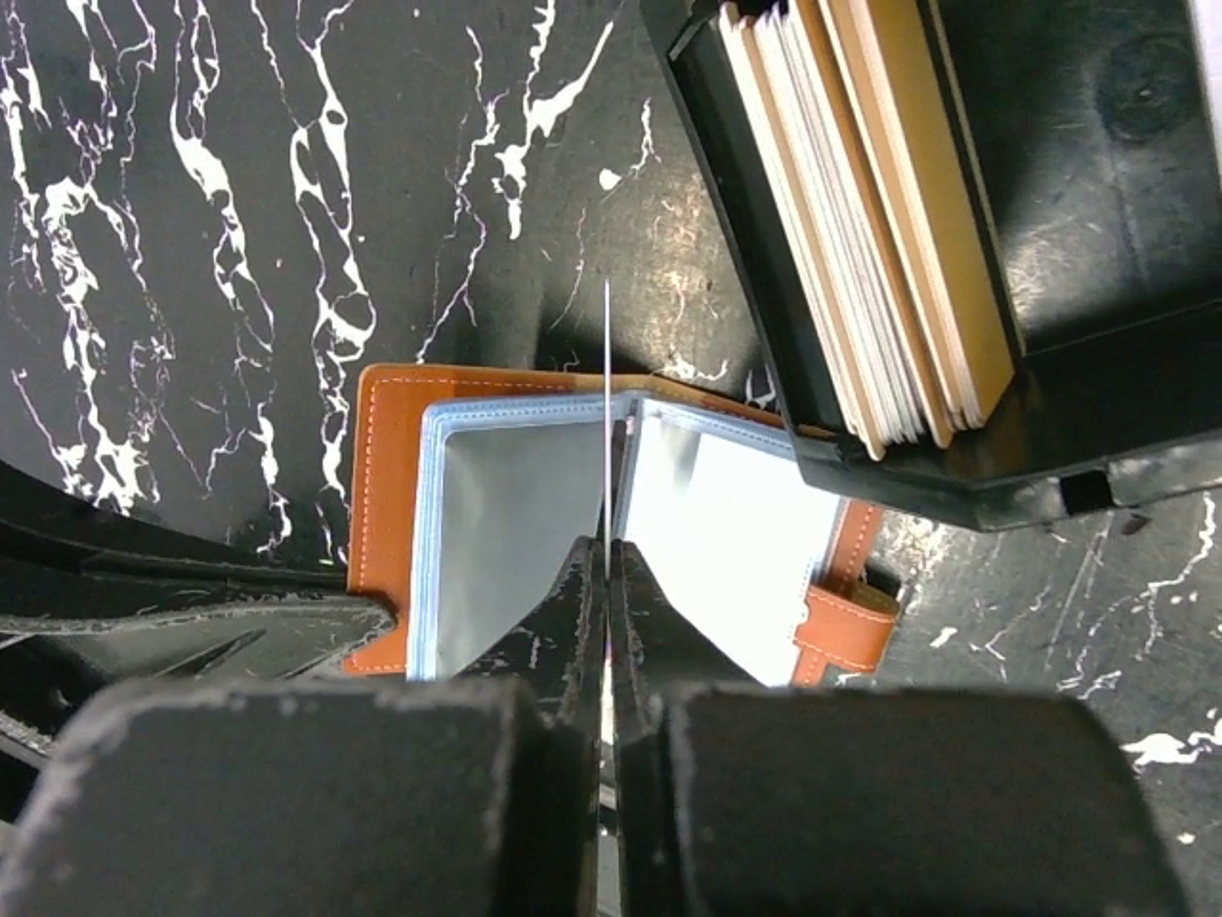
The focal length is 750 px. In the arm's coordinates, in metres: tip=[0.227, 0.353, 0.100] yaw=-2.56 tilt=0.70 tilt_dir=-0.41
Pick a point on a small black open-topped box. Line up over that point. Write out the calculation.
Small black open-topped box: pixel (1089, 113)
Going straight down, the gripper lands at: (717, 465)
Error right in the picture: about 0.080 m
Error up in the picture: about 0.089 m
Picture right, in the arm's axes = (cos(yaw), sin(yaw)) = (cos(-2.56), sin(-2.56)) = (-0.836, -0.549)
Picture up, in the arm's axes = (-sin(yaw), cos(yaw)) = (0.549, -0.836)
Move = error right * picture right + error up * picture up = 0.080 * (-0.836, -0.549) + 0.089 * (0.549, -0.836) = (-0.018, -0.118) m
Target = tip + move = (0.227, 0.353) + (-0.018, -0.118) = (0.209, 0.235) m
Distance to move = sqrt((-0.018)^2 + (-0.118)^2) = 0.119 m
Lined up already (within 0.02 m)? 0.119 >= 0.02, so no
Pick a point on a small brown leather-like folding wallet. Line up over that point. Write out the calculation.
Small brown leather-like folding wallet: pixel (846, 629)
Going straight down, the gripper lands at: (717, 465)
Error right in the picture: about 0.039 m
Error up in the picture: about -0.041 m
Picture right, in the arm's axes = (cos(yaw), sin(yaw)) = (cos(-2.56), sin(-2.56)) = (-0.836, -0.549)
Picture up, in the arm's axes = (-sin(yaw), cos(yaw)) = (0.549, -0.836)
Move = error right * picture right + error up * picture up = 0.039 * (-0.836, -0.549) + (-0.041) * (0.549, -0.836) = (-0.055, 0.013) m
Target = tip + move = (0.227, 0.353) + (-0.055, 0.013) = (0.172, 0.366) m
Distance to move = sqrt((-0.055)^2 + 0.013^2) = 0.057 m
Lined up already (within 0.02 m)? 0.057 >= 0.02, so no
